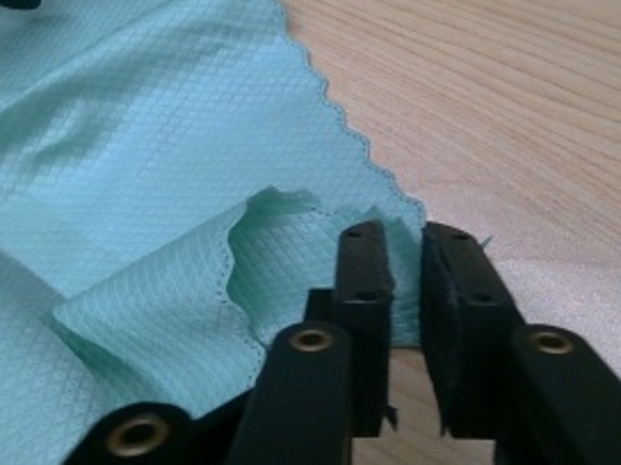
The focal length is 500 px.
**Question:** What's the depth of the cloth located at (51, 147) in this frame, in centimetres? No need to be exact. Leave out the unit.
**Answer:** 16

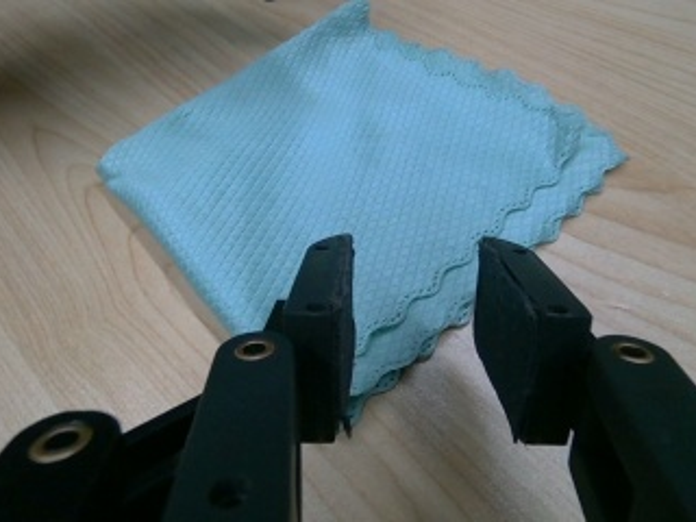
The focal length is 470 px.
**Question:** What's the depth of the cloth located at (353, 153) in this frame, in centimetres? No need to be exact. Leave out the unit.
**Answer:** 16

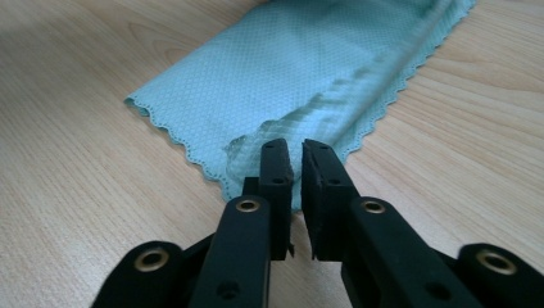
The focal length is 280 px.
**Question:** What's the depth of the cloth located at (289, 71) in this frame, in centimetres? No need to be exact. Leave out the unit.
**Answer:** 17

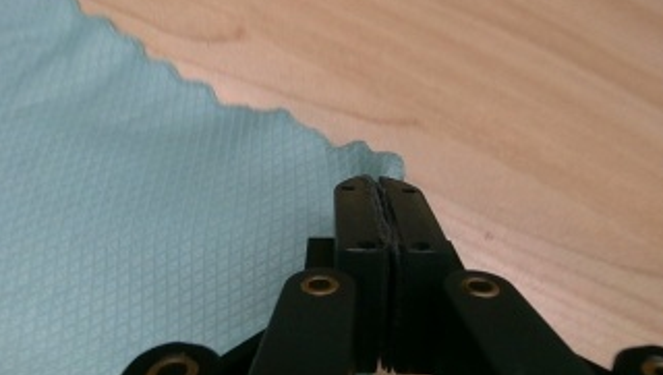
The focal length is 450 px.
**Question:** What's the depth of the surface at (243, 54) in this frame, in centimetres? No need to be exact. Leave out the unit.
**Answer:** 15

